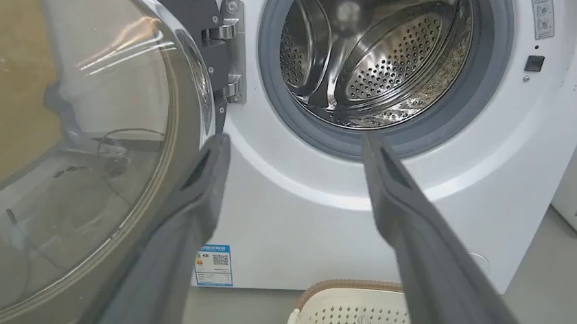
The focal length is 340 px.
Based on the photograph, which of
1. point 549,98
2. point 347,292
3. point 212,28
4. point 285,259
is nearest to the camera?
point 212,28

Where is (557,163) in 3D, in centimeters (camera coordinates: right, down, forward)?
(40.6, 0.4, 48.5)

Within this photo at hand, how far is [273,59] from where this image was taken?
0.445m

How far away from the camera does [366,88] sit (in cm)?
82.7

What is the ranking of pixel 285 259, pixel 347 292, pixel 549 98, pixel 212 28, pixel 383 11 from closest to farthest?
pixel 212 28, pixel 549 98, pixel 347 292, pixel 285 259, pixel 383 11

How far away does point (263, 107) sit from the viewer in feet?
1.575

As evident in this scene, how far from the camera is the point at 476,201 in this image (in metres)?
0.531

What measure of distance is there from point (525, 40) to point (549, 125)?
5.15 inches

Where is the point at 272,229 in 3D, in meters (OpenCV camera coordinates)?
(-0.028, 0.112, 0.580)

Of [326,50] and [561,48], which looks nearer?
[561,48]

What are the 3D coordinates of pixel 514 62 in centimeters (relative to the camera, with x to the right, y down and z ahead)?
(30.6, -13.3, 42.6)

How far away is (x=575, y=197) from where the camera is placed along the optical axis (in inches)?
31.96

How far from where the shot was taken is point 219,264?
63.3 cm

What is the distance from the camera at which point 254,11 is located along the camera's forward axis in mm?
410

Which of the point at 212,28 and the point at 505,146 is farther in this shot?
the point at 505,146

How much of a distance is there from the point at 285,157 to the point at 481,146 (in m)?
0.299

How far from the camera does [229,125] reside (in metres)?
0.487

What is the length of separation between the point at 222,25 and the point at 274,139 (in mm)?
186

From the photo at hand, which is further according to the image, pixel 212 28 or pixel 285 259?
pixel 285 259

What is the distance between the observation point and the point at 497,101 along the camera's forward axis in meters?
0.458

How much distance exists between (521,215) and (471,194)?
0.104 metres

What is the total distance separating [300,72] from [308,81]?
3.3 cm

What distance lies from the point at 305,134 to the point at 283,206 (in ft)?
0.417
